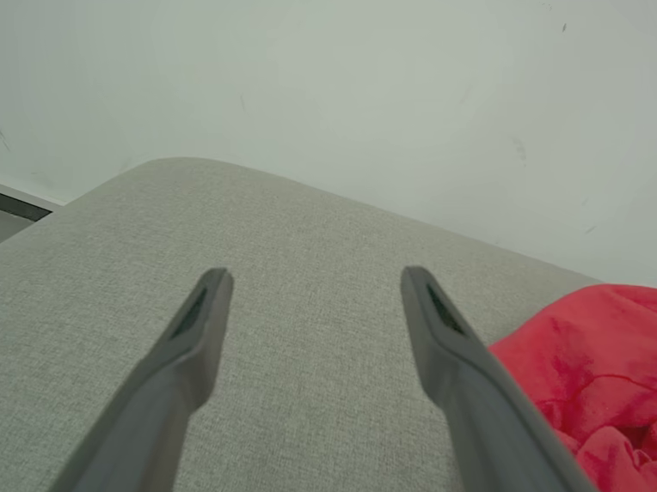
Q1. what depth is the surface at (x=417, y=238) at
Reply in plain English.
A1. I'd estimate 0.439 m.

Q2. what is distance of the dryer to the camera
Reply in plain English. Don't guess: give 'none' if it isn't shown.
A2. none

Q3. Please tell me the depth of the Garment as seen from the camera. Reply in plain English. Don't guess: give 'none' if it isn't shown.
A3. Around 0.247 m.

